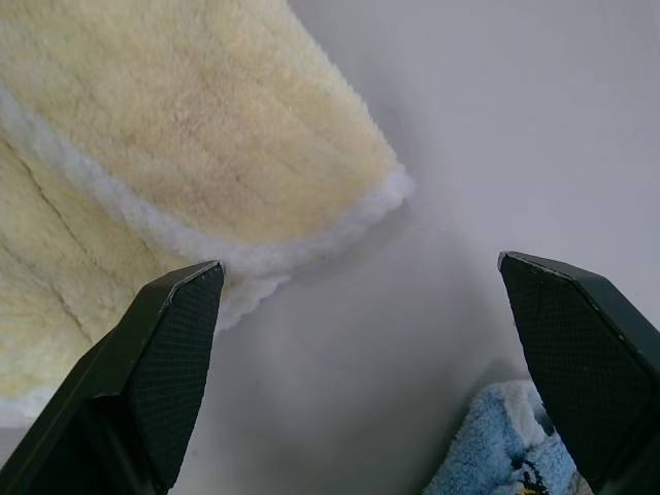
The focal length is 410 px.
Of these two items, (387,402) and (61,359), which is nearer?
(61,359)

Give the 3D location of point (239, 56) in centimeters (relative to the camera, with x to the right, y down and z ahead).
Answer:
(-2.5, -5.4, 11.4)

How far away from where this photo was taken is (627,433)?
6.1 centimetres

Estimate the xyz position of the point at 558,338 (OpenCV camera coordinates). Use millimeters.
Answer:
(44, 17, 78)

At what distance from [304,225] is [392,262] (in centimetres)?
3.7

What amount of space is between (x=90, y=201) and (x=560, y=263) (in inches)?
4.21

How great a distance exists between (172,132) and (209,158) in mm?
11

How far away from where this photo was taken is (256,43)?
11.6 cm

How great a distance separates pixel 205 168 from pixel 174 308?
0.049 metres

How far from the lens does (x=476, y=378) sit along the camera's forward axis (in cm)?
15.2

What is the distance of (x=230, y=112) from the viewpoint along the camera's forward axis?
11.3 centimetres

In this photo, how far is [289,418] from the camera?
122 millimetres

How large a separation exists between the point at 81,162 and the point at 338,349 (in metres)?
0.089

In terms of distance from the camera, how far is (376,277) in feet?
0.450

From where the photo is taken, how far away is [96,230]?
0.309 ft

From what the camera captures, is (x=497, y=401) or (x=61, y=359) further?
(x=497, y=401)

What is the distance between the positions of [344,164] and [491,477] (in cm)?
10.6

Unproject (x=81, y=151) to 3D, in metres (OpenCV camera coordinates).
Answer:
(-0.061, -0.024, 0.100)

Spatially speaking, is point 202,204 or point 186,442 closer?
point 186,442

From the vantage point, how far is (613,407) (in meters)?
0.063

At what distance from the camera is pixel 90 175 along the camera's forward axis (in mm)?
96
